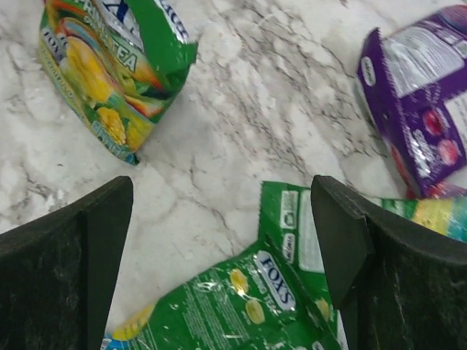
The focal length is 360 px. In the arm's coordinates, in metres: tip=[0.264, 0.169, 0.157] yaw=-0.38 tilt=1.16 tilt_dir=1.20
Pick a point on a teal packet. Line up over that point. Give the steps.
Teal packet: at (243, 306)
Where the gripper would land: (231, 210)
Offset right in the image ~ 0.009 m
Offset up in the image ~ -0.068 m
Image right, in the arm's axes = (cos(yaw), sin(yaw)) = (cos(-0.38), sin(-0.38)) = (0.929, -0.371)
Image up, in the arm's axes = (-sin(yaw), cos(yaw)) = (0.371, 0.929)
Move = offset right * image right + offset up * image up = 0.009 * (0.929, -0.371) + (-0.068) * (0.371, 0.929) = (-0.017, -0.067) m
Target = tip + move = (0.264, 0.169) + (-0.017, -0.067) = (0.247, 0.102) m
Distance to move = sqrt((-0.017)**2 + (-0.067)**2) = 0.069 m
Lined up before moving (within 0.02 m)? 0.069 >= 0.02, so no
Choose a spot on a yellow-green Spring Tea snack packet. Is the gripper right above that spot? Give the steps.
Yellow-green Spring Tea snack packet: at (117, 49)
Where the gripper would land: (231, 210)
Offset right in the image ~ -0.068 m
Offset up in the image ~ 0.092 m
Image right, in the arm's axes = (cos(yaw), sin(yaw)) = (cos(-0.38), sin(-0.38)) = (0.929, -0.371)
Image up, in the arm's axes = (-sin(yaw), cos(yaw)) = (0.371, 0.929)
Move = offset right * image right + offset up * image up = -0.068 * (0.929, -0.371) + 0.092 * (0.371, 0.929) = (-0.029, 0.111) m
Target = tip + move = (0.264, 0.169) + (-0.029, 0.111) = (0.235, 0.280) m
Distance to move = sqrt((-0.029)**2 + 0.111**2) = 0.115 m
Lined up (within 0.02 m)? 0.115 >= 0.02, so no
